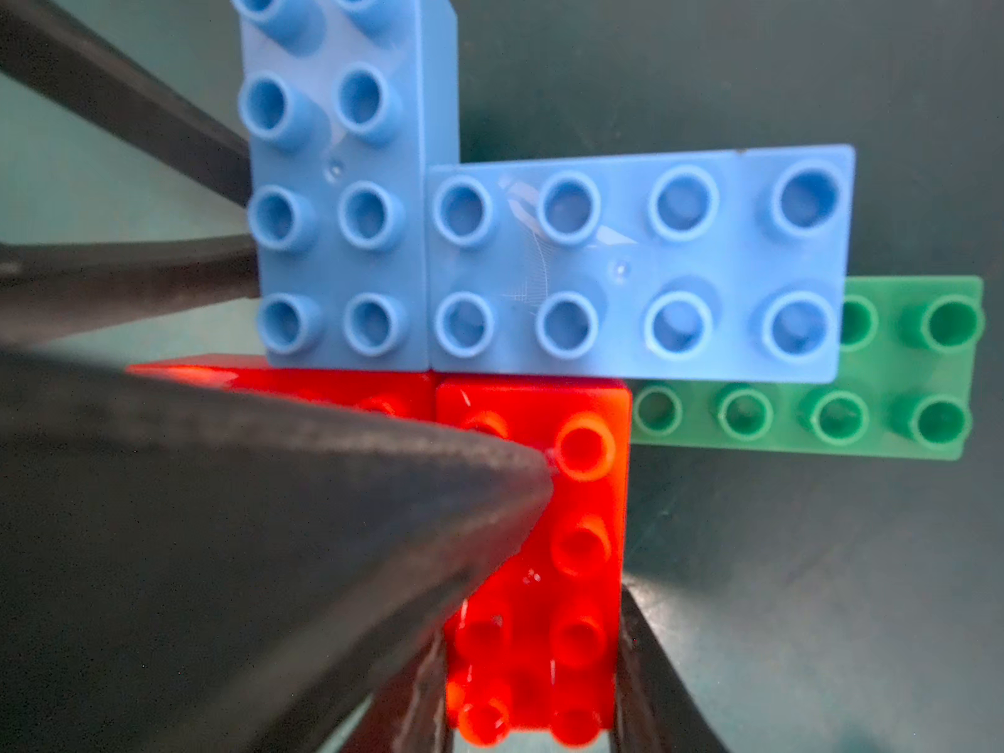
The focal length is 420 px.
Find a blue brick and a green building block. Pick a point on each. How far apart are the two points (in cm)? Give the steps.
Blue brick: pixel (671, 265), depth ≈ 6.7 cm
Green building block: pixel (893, 409), depth ≈ 8.0 cm
Difference across the image ≈ 5.2 cm
Depth difference = 8.0 - 6.7 = 1.3 cm
Total distance = √(difference across the image² + depth difference²) = √(5.2² + 1.3²) = 5.4 cm
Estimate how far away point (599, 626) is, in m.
0.074
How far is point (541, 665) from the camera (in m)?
0.078
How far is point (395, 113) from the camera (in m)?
0.068
